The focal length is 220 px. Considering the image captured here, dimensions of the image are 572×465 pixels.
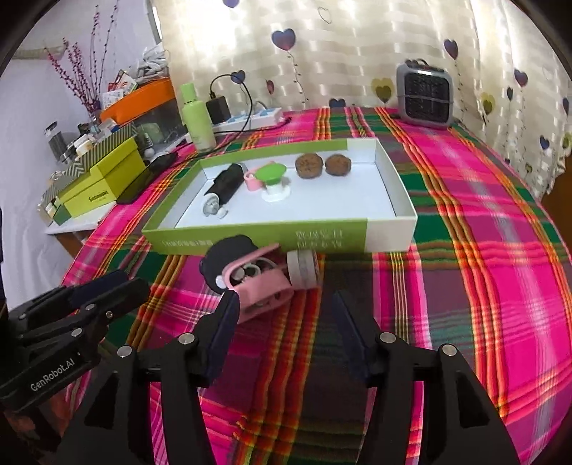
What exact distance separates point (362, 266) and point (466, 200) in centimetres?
15.5

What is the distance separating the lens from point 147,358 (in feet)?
0.212

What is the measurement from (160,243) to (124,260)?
0.086m

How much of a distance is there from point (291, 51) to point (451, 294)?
23.30 inches

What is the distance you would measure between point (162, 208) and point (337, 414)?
0.797 feet

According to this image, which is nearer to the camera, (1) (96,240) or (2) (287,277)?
(2) (287,277)

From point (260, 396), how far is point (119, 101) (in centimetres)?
73.0

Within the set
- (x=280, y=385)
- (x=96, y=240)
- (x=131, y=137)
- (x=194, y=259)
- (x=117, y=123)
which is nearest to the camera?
(x=280, y=385)

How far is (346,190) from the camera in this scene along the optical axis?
0.221 metres

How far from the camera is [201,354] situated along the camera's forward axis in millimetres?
70

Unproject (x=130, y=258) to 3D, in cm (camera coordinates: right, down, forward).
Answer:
(-18.8, 2.2, 22.0)

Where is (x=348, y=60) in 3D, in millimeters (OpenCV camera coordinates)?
(163, -457, 404)

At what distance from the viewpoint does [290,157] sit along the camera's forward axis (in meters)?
0.261

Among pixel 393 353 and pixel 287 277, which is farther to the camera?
pixel 287 277

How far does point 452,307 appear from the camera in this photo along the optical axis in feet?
0.373

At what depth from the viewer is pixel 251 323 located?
0.466 feet

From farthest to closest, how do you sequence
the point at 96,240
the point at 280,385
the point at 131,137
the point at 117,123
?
the point at 117,123, the point at 131,137, the point at 96,240, the point at 280,385

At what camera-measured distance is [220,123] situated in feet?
1.547

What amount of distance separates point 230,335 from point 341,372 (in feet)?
0.223

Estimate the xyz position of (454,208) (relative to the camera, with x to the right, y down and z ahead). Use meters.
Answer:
(0.172, -0.032, 0.173)

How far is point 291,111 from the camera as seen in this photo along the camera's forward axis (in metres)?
0.505

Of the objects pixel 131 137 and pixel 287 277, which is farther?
pixel 131 137

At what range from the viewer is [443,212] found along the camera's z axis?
0.565 ft
